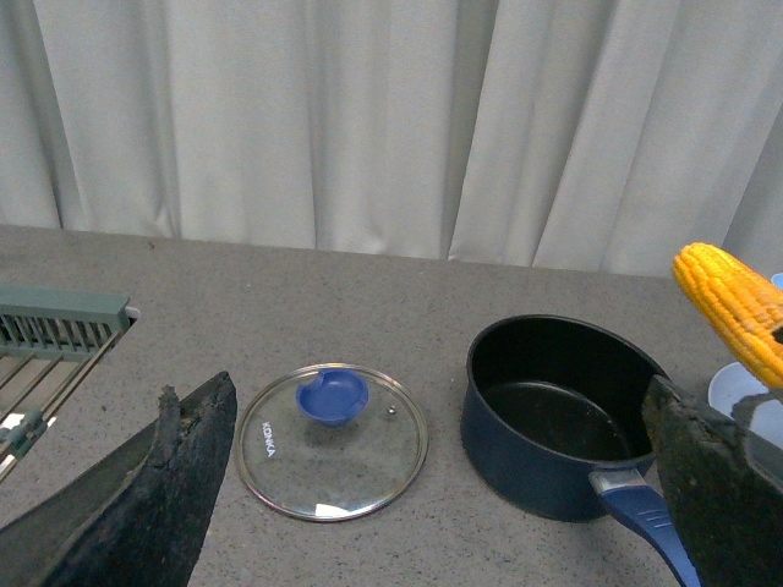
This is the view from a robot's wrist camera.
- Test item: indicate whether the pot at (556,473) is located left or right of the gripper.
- right
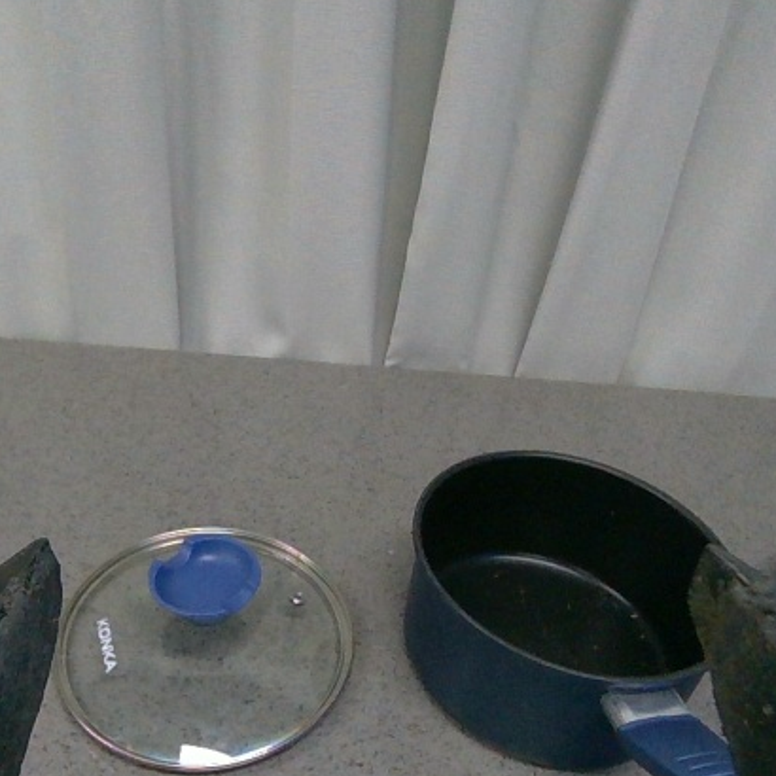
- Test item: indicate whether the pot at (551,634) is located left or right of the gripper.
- right
